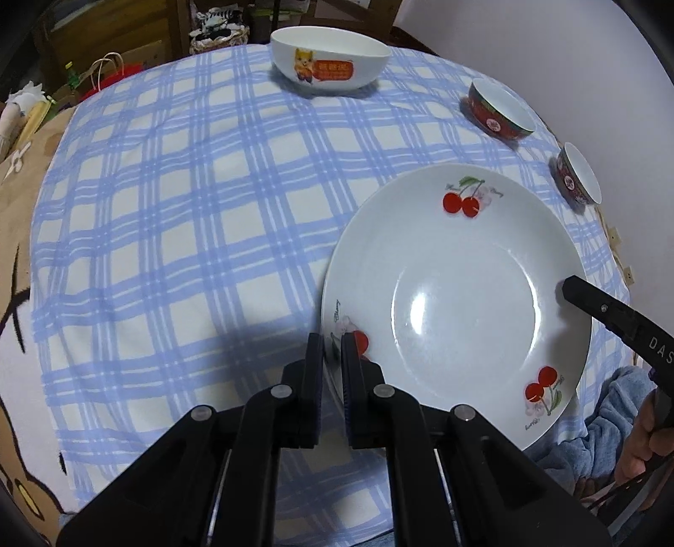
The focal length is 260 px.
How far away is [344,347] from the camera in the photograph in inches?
4.09

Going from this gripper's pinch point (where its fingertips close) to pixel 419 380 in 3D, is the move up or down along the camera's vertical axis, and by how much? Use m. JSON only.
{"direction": "down", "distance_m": 0.029}

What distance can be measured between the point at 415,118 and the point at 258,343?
0.839ft

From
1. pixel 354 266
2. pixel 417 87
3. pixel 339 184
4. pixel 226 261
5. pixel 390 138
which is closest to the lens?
pixel 354 266

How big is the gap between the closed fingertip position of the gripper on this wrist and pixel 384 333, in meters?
0.031

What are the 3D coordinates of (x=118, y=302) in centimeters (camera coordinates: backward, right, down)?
(-13.8, -15.5, 2.0)

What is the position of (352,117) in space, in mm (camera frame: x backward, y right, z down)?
(-218, 18, -151)

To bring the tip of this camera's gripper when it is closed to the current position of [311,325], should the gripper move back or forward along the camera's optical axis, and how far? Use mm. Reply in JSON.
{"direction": "forward", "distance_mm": 31}

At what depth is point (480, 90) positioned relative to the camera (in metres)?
0.257

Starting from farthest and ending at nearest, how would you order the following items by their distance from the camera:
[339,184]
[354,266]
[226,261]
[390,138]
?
[390,138] > [339,184] > [226,261] > [354,266]

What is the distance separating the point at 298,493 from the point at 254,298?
13.7 cm

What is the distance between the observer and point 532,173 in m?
0.240

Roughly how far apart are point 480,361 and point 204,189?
0.235 metres

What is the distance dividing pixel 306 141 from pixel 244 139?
0.055 meters

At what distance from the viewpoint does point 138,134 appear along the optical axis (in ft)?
0.598

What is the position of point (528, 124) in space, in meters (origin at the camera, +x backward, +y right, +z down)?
(-0.248, 0.281, -0.217)

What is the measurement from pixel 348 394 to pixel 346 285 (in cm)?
6.5

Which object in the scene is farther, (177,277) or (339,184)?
(339,184)

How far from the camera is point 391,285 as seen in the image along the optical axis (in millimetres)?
150

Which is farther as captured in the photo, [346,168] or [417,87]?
[417,87]

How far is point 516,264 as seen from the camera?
0.514 feet

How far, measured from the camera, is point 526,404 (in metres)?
0.124

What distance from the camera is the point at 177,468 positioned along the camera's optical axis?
0.041 m

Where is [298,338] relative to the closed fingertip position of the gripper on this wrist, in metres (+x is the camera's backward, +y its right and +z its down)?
(-0.026, -0.022, 0.005)

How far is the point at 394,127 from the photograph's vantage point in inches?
8.81

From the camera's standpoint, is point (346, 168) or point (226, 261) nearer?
point (226, 261)

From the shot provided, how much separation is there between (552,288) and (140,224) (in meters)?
0.318
